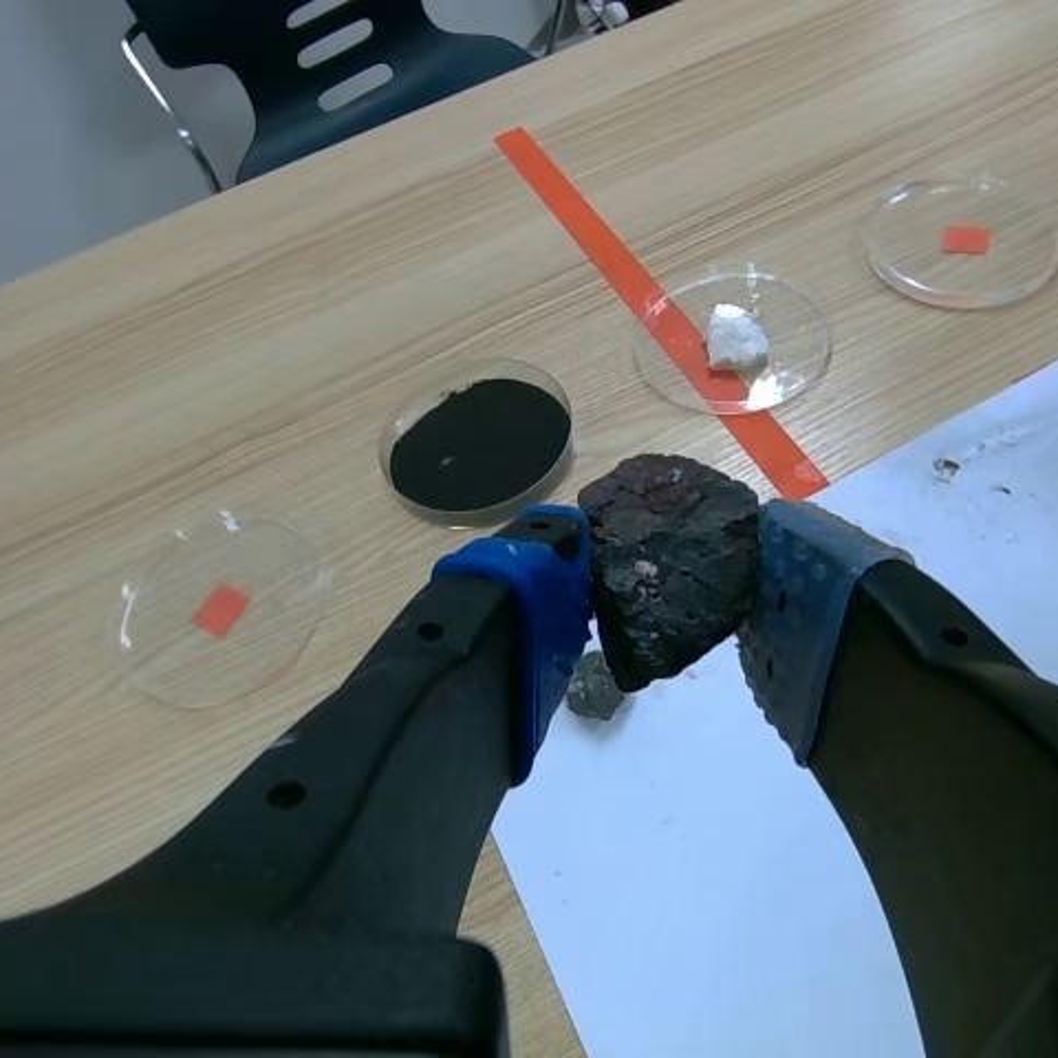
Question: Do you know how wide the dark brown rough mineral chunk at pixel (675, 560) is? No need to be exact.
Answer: 27 mm

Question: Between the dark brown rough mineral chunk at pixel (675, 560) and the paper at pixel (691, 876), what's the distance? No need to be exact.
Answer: 175 mm

